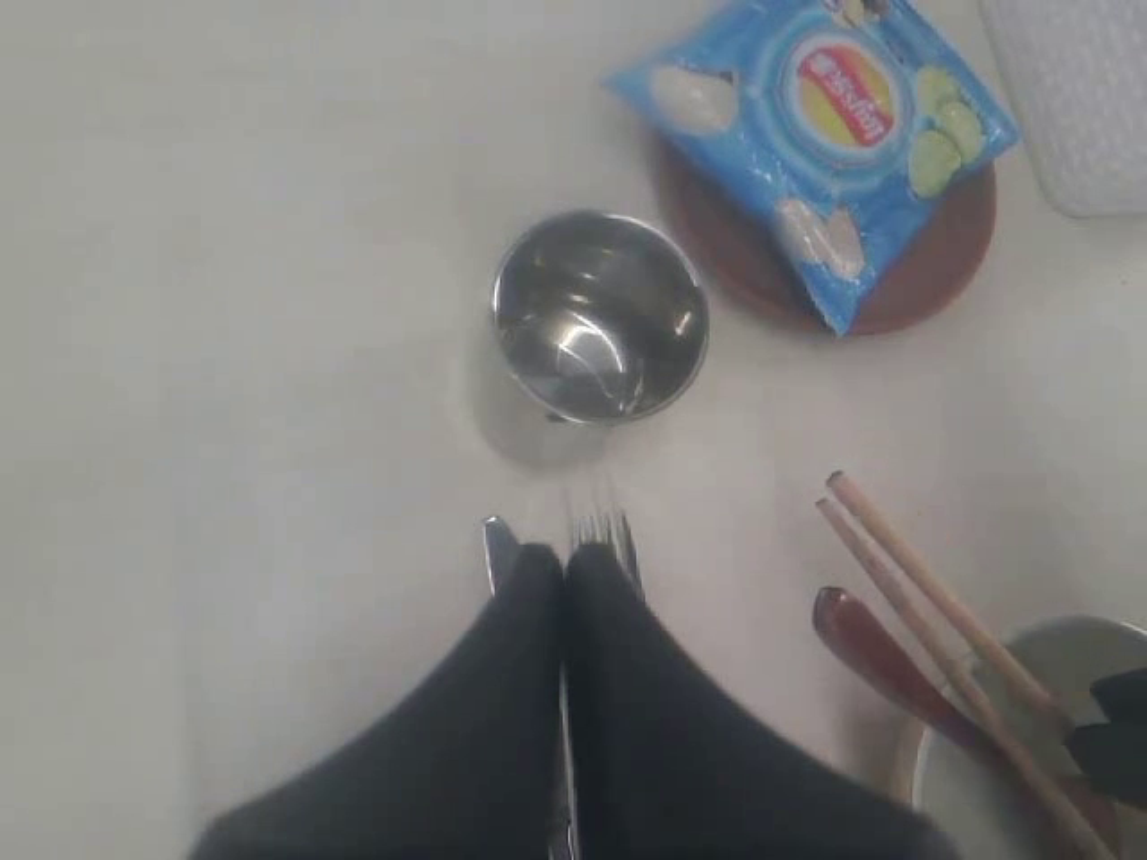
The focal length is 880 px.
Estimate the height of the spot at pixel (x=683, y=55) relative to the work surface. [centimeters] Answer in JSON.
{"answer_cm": 3.8}
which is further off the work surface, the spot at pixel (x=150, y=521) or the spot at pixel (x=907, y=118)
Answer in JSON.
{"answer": "spot at pixel (x=907, y=118)"}
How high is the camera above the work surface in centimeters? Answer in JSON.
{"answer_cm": 31.9}
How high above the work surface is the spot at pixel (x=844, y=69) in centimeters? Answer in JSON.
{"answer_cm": 4.6}
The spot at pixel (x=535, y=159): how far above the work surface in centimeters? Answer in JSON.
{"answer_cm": 0.0}
